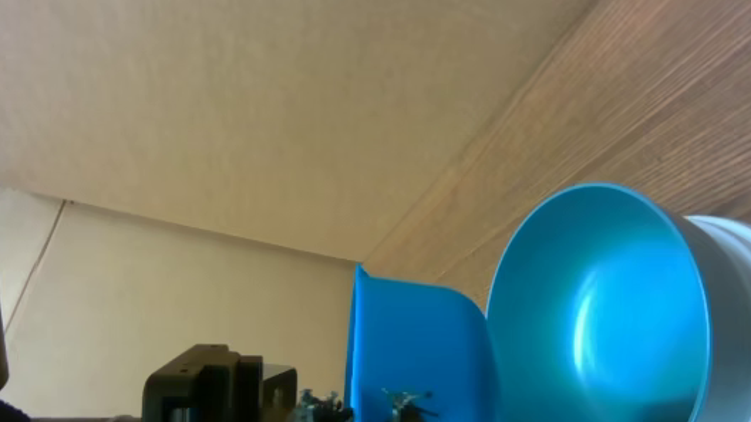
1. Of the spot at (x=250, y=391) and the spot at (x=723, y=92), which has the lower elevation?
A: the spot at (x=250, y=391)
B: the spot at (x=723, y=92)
B
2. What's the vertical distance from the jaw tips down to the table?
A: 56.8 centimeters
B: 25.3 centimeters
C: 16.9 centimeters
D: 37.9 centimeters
B
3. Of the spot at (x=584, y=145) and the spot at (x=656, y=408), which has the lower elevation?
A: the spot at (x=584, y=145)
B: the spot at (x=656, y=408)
A
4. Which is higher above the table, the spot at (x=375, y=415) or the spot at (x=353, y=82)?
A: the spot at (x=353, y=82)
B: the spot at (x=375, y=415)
B
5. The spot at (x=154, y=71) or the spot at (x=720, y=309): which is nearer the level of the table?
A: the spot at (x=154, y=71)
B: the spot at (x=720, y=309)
B
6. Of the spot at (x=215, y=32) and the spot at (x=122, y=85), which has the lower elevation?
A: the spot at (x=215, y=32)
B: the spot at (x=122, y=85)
A
